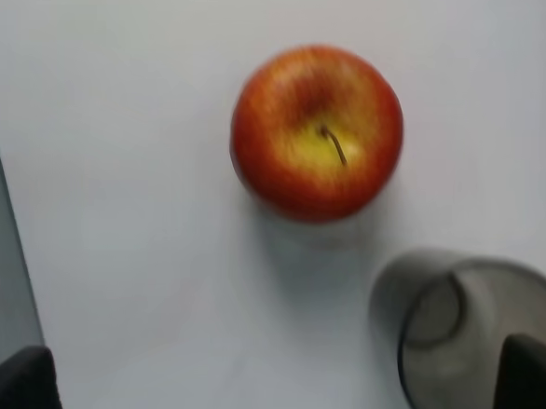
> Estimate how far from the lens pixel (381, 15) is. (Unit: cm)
29.3 cm.
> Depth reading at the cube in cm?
I'd need a view that shows the cube, and this one doesn't.
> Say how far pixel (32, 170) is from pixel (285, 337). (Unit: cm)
16.4 cm.
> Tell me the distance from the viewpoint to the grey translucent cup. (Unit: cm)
29.4 cm.
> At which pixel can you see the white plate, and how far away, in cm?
I'd need a view that shows the white plate, and this one doesn't.
